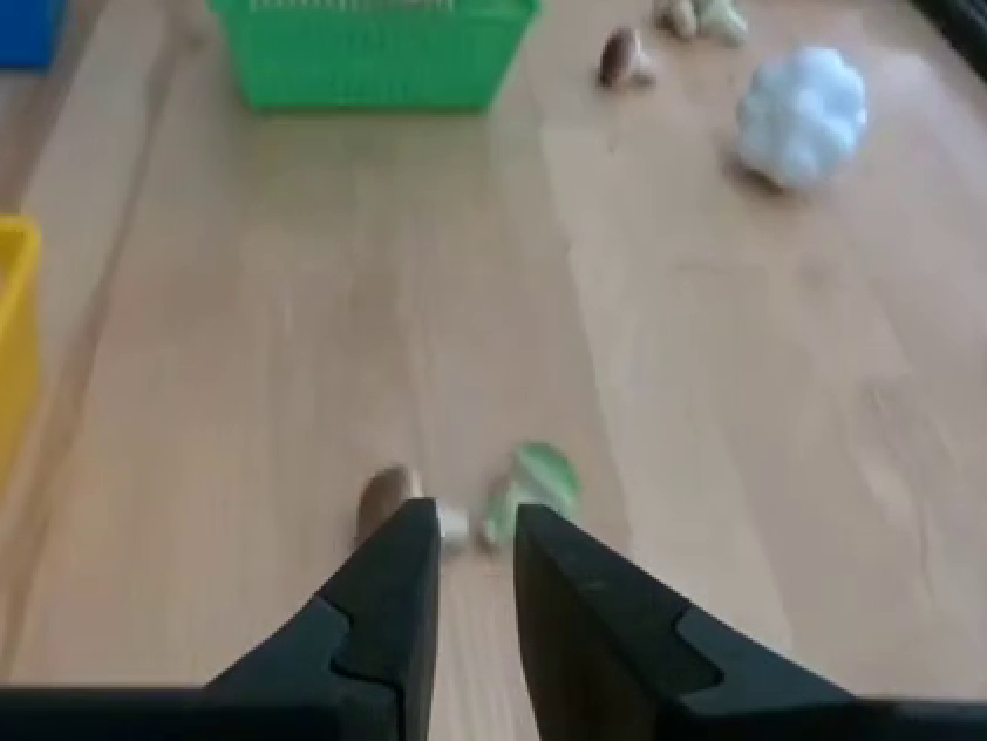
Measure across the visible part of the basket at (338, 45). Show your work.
Actual size ≈ 13.3 cm
Opposite edges: (228, 42), (519, 42)
Size in pixels = 519 - 228 = 291 px
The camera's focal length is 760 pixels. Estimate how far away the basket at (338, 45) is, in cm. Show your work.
Depth = focal length * actual size / size in pixels = 760 * 13.3 / 291 = 34.7 cm
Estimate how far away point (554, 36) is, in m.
0.455
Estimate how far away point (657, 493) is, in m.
0.264
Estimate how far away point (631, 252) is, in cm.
34.1
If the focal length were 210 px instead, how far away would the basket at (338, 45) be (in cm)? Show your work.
Depth = focal length * actual size / size in pixels = 210 * 13.3 / 291 = 9.6 cm
